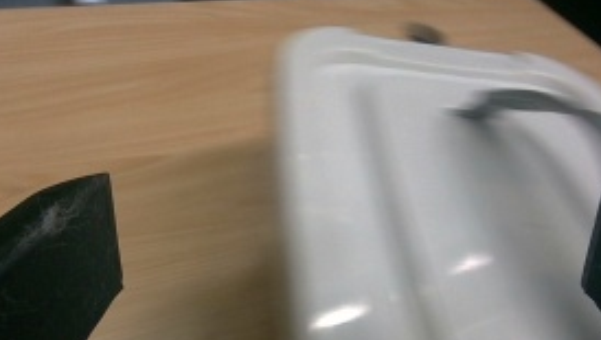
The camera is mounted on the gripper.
> how far between the spot at <205, 66> and the spot at <218, 106>
(in millimetres)
approximately 50 mm
> What distance is the spot at <229, 323> from the camera at in millimetres?
approximately 260 mm
> The spot at <444, 23> is how far from the spot at <93, 77> in millimetres?
approximately 386 mm
> how far away is the spot at <205, 66> from the camera in this shot
(in millimetres)
approximately 407 mm
> what depth is the spot at <211, 191> at
(in millimetres)
approximately 318 mm
> The spot at <229, 323> to the spot at <253, 134>, how far in millimetres?
approximately 151 mm
> Find the depth of the spot at <444, 23>. (in millimetres)
approximately 551 mm
> What's the camera's distance to the spot at <93, 77> in millimetres?
approximately 370 mm
